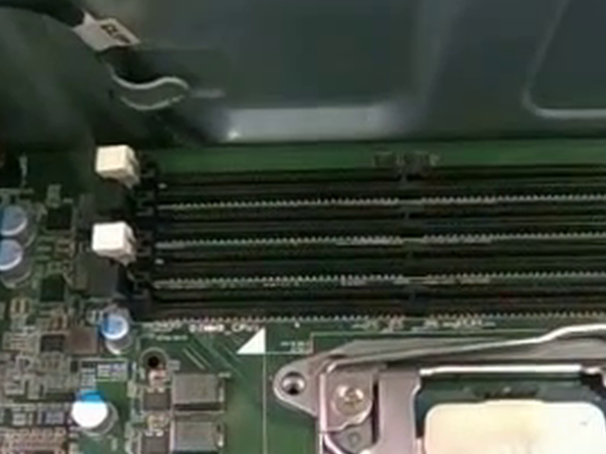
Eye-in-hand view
Q1. For this image, determine the depth of the spot at pixel [203, 423]. (Unit: millimeters)
A1. Around 194 millimeters.

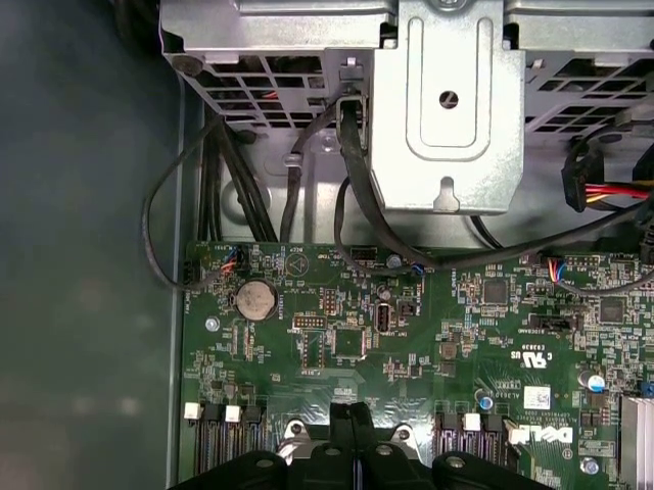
Q2. For this image, determine the depth of the spot at pixel [131, 356]. (Unit: millimeters)
A2. Around 171 millimeters.

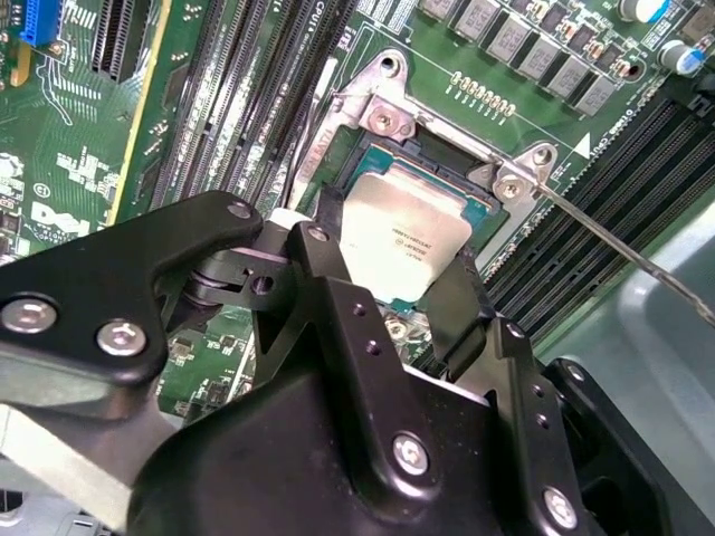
Q3. For this image, determine the depth of the cpu at [404, 237]. (Unit: millimeters)
A3. Around 146 millimeters.

